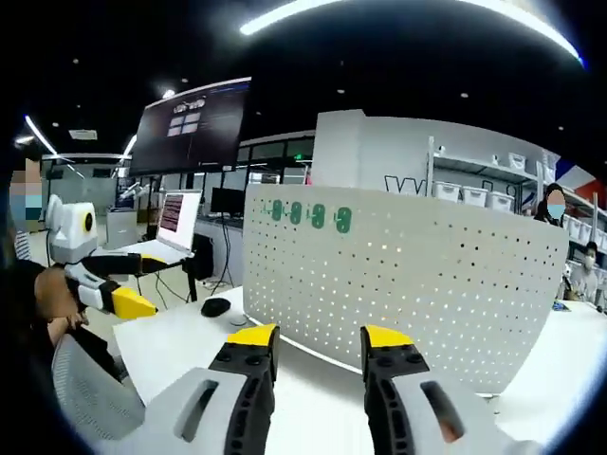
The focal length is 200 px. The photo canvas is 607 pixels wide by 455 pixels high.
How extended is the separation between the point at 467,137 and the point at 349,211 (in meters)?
2.984

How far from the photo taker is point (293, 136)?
3.791 meters

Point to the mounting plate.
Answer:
[427,294]

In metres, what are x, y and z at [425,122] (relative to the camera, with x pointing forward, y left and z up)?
(2.306, -1.619, 1.615)

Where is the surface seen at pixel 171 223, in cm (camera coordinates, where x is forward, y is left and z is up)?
(70.4, 62.2, 4.0)

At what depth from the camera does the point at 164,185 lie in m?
3.124

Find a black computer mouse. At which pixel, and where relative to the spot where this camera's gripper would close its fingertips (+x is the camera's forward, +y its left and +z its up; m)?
(215,306), offset (0.394, 0.311, -0.169)

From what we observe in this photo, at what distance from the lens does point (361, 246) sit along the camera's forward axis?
1.099 ft

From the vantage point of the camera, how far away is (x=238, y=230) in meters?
2.224

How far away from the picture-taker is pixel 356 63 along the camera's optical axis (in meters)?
1.626

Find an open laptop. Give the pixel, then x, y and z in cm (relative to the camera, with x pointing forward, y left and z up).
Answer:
(175, 223), at (68.7, 57.8, 3.8)

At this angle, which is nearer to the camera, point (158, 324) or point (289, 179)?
point (158, 324)

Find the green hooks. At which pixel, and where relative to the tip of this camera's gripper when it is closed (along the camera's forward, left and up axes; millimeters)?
[309,215], offset (256, 22, 87)

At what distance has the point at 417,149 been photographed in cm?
241.4

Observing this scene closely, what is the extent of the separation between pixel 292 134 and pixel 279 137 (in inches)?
13.62

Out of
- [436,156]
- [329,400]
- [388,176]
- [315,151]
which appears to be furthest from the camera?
[315,151]

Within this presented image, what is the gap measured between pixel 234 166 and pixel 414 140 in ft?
8.997

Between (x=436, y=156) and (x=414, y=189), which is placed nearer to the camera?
(x=436, y=156)

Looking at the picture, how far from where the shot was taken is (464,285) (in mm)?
246

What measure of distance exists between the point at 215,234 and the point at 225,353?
2.575 m

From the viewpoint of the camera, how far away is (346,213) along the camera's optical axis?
344mm
